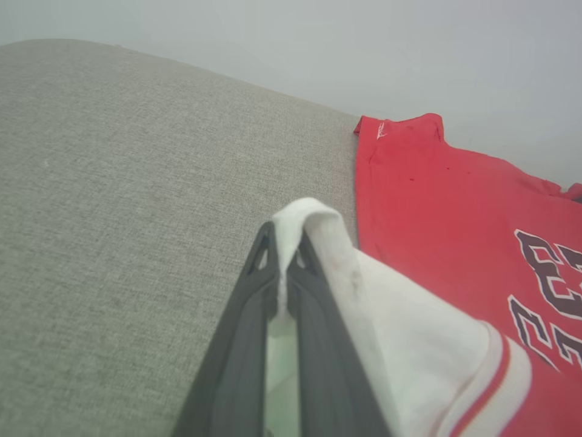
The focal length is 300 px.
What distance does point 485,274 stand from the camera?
211 mm

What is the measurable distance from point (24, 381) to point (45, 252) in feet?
0.193

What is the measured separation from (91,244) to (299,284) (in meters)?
0.127

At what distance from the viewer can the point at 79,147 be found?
7.66 inches

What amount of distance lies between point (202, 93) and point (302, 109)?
0.115 m

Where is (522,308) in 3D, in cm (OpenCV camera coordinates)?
(15.6, 6.1, 19.7)

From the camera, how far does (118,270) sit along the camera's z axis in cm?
14.3

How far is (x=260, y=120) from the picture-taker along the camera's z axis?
0.286 m

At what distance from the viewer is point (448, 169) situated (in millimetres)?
289

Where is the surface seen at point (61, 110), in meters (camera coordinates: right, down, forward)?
(-0.176, -0.083, 0.219)

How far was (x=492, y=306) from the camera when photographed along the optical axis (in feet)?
0.627

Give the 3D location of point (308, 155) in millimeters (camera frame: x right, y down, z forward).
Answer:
(15, -56, 259)

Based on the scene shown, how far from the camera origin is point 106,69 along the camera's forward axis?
28.9 centimetres

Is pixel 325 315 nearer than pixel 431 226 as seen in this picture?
Yes

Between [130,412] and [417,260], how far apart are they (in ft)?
0.580

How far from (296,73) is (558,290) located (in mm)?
474

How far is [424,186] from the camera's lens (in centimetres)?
26.3

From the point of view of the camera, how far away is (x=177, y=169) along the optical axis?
20.2 cm

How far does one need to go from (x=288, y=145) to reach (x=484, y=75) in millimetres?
438

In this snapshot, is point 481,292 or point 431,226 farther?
point 431,226

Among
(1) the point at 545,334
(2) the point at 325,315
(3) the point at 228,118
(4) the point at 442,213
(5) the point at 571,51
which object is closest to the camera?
(2) the point at 325,315

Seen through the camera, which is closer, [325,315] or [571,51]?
[325,315]

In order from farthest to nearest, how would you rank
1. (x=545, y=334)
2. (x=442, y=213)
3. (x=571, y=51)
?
(x=571, y=51), (x=442, y=213), (x=545, y=334)
